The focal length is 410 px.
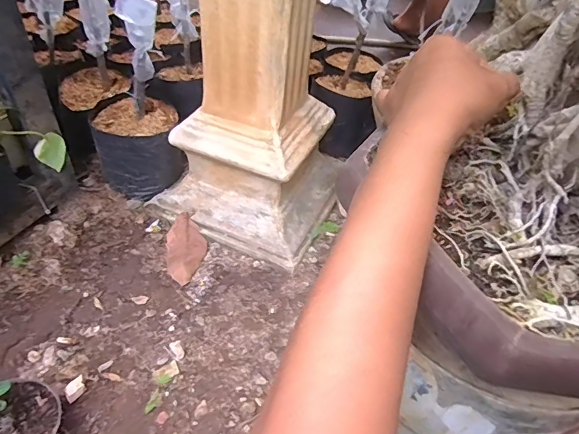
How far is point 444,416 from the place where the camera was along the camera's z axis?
1.099 ft

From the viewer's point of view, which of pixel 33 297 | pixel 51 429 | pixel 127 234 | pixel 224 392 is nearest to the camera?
pixel 51 429

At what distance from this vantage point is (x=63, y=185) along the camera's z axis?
807mm

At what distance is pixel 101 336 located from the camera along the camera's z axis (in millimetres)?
677

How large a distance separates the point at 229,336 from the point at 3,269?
42.1 centimetres

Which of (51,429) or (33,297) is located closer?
(51,429)

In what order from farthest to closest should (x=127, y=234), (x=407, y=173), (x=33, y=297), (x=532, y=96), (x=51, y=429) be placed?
(x=127, y=234), (x=33, y=297), (x=51, y=429), (x=532, y=96), (x=407, y=173)

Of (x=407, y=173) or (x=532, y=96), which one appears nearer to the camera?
(x=407, y=173)

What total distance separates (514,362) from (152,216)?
2.538 feet

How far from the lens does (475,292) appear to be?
0.231 meters

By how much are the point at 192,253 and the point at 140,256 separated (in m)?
0.099

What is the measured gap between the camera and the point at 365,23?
2.911 ft

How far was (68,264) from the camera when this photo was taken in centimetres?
76.8

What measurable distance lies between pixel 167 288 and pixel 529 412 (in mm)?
601

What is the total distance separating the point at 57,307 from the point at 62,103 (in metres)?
0.424

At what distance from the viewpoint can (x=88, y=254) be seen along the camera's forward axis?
791mm

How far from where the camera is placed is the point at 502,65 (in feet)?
1.879

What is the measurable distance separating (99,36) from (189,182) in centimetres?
33.0

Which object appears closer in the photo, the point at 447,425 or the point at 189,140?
the point at 447,425

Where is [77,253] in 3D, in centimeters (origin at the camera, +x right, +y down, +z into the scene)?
(-40.3, 6.9, 78.9)

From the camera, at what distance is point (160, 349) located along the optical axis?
2.192 ft

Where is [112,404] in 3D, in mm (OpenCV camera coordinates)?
(-262, 278, 614)

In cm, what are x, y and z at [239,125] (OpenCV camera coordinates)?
(-9.0, -16.6, 74.8)
